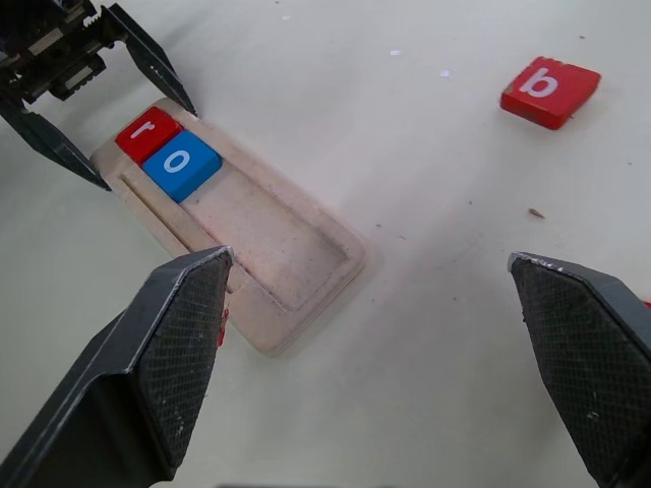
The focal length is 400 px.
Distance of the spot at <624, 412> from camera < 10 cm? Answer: Yes
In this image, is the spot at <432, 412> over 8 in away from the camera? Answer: No
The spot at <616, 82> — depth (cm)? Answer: About 17.1 cm
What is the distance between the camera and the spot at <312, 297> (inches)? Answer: About 6.1 in
